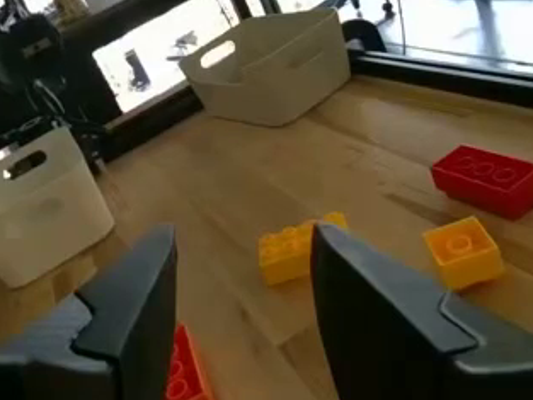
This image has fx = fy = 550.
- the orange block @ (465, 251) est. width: 3.3 cm
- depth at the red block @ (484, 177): 34.9 cm
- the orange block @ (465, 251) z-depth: 30.3 cm
